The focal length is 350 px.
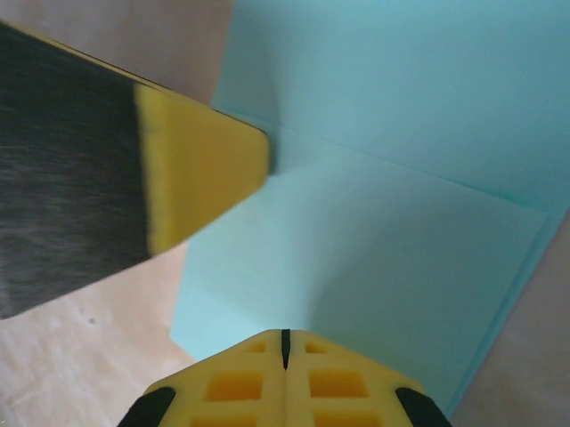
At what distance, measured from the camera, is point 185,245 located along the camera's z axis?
0.420 ft

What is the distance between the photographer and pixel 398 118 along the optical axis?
8.2cm

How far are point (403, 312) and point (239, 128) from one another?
61mm

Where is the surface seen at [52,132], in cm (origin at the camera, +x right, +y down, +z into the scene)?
(-4.1, -1.5, 6.1)

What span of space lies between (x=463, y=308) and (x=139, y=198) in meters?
0.075

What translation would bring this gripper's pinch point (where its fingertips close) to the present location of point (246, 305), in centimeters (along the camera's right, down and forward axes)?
(-1.3, -0.6, 2.2)

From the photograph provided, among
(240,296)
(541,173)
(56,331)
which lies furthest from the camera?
(56,331)

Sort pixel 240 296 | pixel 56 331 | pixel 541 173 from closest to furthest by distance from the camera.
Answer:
pixel 541 173 < pixel 240 296 < pixel 56 331

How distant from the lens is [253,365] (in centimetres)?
7.2

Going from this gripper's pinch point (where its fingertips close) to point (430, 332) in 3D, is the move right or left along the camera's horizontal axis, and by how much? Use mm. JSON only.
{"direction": "right", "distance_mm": 35}

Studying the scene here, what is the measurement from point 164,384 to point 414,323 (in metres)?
0.059

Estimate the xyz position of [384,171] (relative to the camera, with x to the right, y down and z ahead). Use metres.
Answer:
(0.024, -0.011, 0.085)

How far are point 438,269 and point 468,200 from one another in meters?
0.017

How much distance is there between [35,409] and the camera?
9.05 inches

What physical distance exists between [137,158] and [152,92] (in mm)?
13

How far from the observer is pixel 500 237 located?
0.242 ft

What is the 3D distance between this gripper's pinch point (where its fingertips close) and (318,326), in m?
0.013

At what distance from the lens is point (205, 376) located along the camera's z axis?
0.068 m

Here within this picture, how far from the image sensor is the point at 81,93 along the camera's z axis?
61 millimetres

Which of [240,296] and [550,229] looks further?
[240,296]

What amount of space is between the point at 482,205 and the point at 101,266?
81mm

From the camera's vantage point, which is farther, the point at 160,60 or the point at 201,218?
the point at 160,60

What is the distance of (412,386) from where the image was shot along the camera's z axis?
0.209 ft

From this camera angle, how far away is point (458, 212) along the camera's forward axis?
78 millimetres

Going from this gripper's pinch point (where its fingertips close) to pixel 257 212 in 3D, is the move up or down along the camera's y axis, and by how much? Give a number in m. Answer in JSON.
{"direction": "up", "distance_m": 0.037}

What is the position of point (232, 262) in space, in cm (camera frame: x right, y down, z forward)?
(-1.8, 1.5, 11.7)
